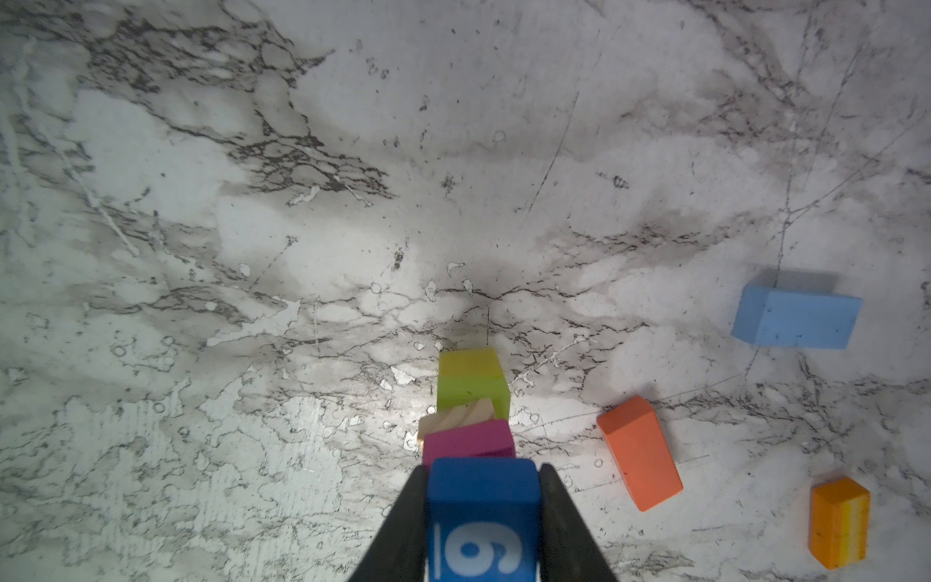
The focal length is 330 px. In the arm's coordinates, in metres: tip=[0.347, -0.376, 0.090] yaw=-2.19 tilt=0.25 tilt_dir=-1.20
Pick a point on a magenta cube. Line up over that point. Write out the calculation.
Magenta cube: pixel (483, 439)
Going straight down, the gripper lands at: (476, 487)
Error right in the picture ≈ 0.004 m
Error up in the picture ≈ 0.003 m
Picture right, in the arm's axes = (cos(yaw), sin(yaw)) = (cos(-2.19), sin(-2.19)) = (-0.580, -0.814)
Picture up, in the arm's axes = (-sin(yaw), cos(yaw)) = (0.814, -0.580)
Move = error right · picture right + error up · picture up = 0.004 · (-0.580, -0.814) + 0.003 · (0.814, -0.580) = (0.000, -0.005) m
Target = tip + move = (0.347, -0.376) + (0.000, -0.005) = (0.347, -0.381) m
Length of the move = √(0.000² + (-0.005)²) = 0.005 m
Lined up before the move (within 0.02 m)? 0.005 < 0.02, so yes
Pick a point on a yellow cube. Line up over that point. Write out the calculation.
Yellow cube: pixel (839, 498)
Going straight down, the gripper lands at: (476, 487)
Error right in the picture ≈ 0.255 m
Error up in the picture ≈ -0.104 m
Picture right, in the arm's axes = (cos(yaw), sin(yaw)) = (cos(-2.19), sin(-2.19)) = (-0.580, -0.814)
Picture up, in the arm's axes = (-sin(yaw), cos(yaw)) = (0.814, -0.580)
Move = error right · picture right + error up · picture up = 0.255 · (-0.580, -0.814) + (-0.104) · (0.814, -0.580) = (-0.233, -0.147) m
Target = tip + move = (0.347, -0.376) + (-0.233, -0.147) = (0.114, -0.523) m
Length of the move = √((-0.233)² + (-0.147)²) = 0.275 m
Lined up before the move (within 0.02 m)? 0.275 ≥ 0.02, so no
